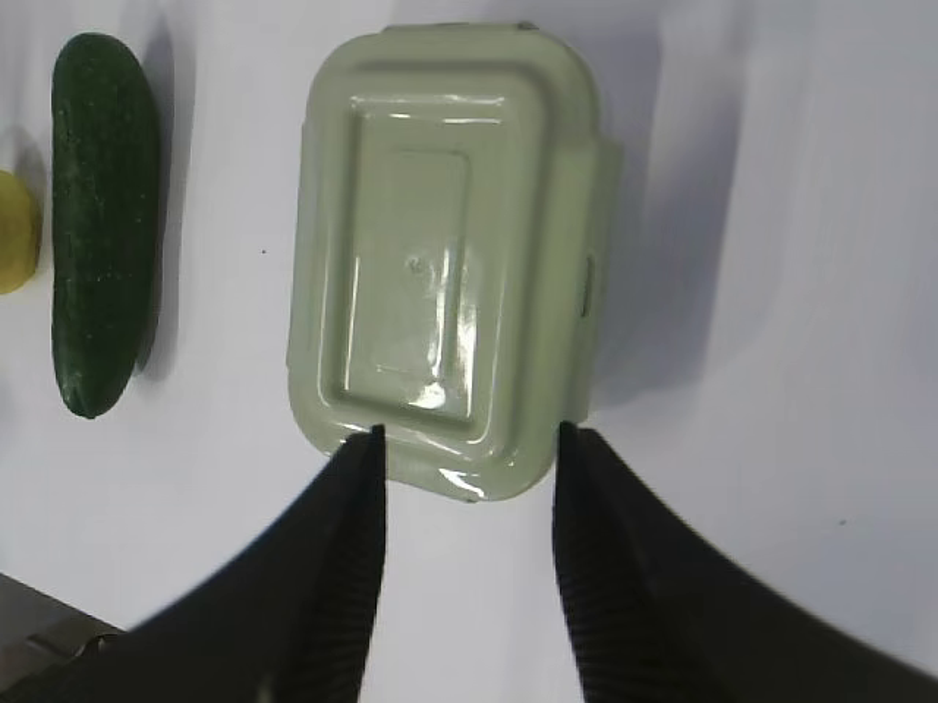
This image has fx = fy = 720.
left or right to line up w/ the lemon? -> left
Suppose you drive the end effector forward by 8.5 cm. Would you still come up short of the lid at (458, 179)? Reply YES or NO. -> YES
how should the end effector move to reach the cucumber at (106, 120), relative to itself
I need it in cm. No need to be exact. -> 15 cm left, 2 cm up, 23 cm forward
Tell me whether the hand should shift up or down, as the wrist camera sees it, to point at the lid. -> up
